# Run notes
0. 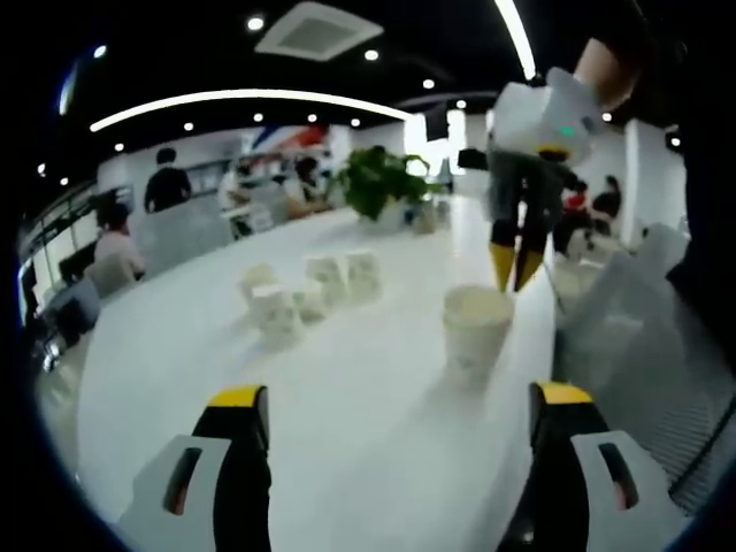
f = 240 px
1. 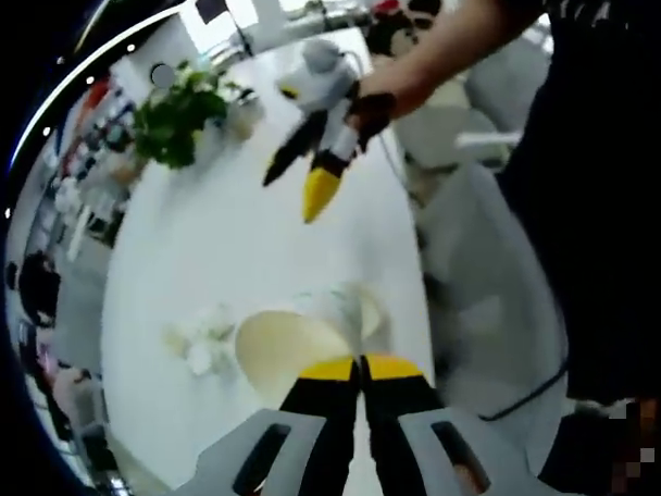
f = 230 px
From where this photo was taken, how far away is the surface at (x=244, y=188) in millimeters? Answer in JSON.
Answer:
{"answer_mm": 533}
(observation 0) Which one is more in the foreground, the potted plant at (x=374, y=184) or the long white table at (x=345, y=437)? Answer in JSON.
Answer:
{"answer": "long white table"}
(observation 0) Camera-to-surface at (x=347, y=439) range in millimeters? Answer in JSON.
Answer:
{"answer_mm": 194}
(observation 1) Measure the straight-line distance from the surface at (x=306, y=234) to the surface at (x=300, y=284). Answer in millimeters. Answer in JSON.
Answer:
{"answer_mm": 94}
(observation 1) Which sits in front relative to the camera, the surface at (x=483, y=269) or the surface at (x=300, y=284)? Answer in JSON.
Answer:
{"answer": "surface at (x=483, y=269)"}
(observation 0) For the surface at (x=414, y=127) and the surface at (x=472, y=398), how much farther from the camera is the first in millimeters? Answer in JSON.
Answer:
{"answer_mm": 4627}
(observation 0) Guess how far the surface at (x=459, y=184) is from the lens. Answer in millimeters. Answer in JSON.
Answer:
{"answer_mm": 4855}
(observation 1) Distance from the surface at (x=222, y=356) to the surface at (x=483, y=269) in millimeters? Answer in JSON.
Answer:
{"answer_mm": 410}
